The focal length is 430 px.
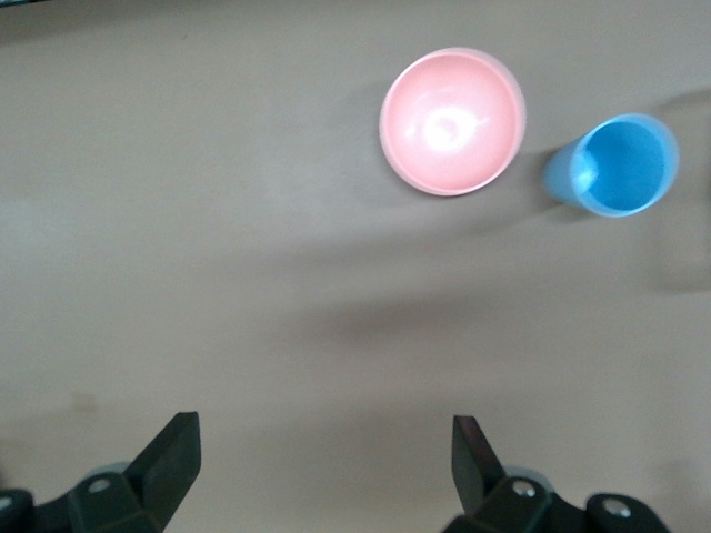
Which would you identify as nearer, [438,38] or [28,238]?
[438,38]

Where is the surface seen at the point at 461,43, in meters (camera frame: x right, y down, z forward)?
(0.109, -0.238, 0.452)

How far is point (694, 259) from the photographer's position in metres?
0.478

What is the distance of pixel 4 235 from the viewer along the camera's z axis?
1.641 ft

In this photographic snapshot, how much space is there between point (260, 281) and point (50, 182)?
0.266 metres

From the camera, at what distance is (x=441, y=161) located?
17.98 inches

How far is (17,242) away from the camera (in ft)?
1.643

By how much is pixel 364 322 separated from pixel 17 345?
16.78 inches

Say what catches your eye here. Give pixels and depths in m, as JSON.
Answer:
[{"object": "pink bowl", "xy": [452, 121], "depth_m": 0.451}, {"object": "brown table", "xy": [246, 268], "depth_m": 0.496}, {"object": "blue cup", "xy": [622, 166], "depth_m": 0.412}]

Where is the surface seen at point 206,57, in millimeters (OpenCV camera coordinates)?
(-165, -229, 463)

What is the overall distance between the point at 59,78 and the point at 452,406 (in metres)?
0.584

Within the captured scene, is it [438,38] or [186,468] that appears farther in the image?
[438,38]

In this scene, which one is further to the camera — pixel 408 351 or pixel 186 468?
pixel 408 351

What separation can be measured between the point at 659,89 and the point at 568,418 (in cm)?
38.1

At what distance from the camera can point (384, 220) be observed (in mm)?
483

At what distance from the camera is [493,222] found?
0.480m

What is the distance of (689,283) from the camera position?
48.3 cm

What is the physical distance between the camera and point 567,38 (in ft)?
1.469
